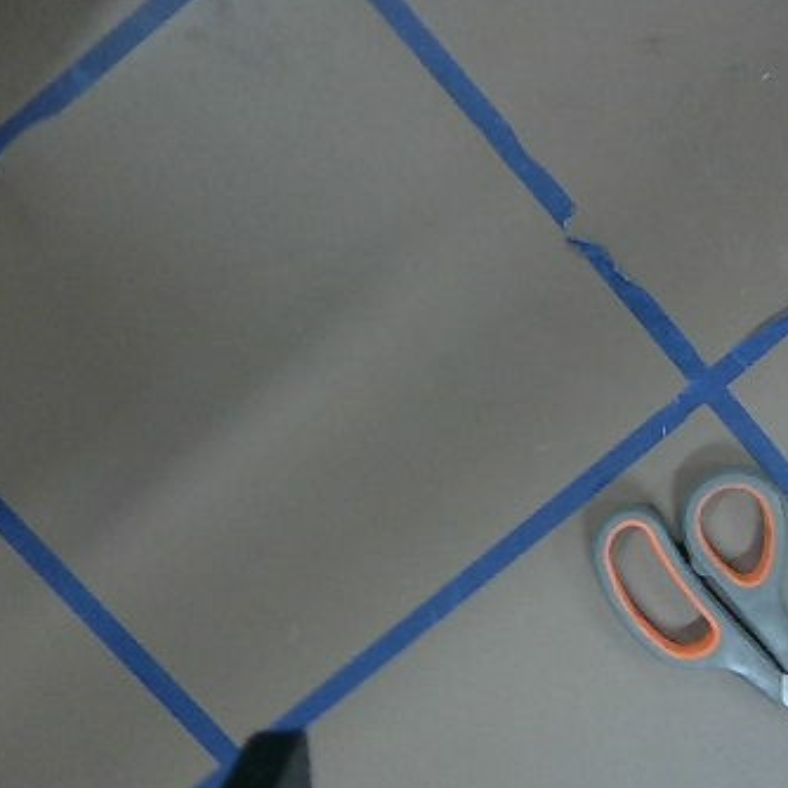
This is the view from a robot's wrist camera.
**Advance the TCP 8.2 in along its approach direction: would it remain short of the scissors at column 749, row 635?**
Yes.

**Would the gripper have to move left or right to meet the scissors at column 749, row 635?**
Right.

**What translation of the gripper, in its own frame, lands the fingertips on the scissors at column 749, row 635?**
Right 2.4 in, down 3.3 in, forward 10.6 in.

